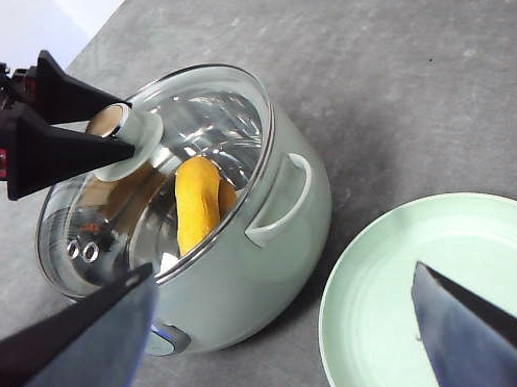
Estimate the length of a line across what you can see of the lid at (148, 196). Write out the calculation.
True size ≈ 23.7 cm
Edges: (65, 293), (251, 77)
Size in pixels = √((251 - 65)² + (293 - 77)²) = 285 px
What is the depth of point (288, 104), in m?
0.59
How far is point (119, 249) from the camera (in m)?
0.48
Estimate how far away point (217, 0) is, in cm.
85.8
